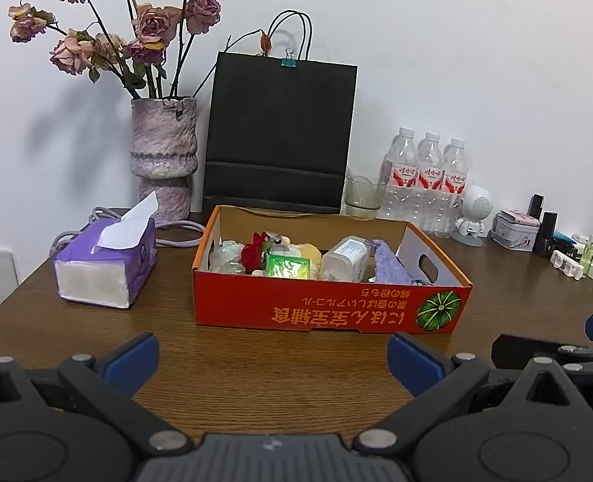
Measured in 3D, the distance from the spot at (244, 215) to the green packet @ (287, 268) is 7.7 inches.
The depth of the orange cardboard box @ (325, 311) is 15.1 inches.
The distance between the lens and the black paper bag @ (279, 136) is 23.9 inches.
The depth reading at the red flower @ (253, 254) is 16.6 inches.
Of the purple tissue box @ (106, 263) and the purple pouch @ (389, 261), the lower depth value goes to the purple tissue box.
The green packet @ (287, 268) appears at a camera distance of 15.5 inches.
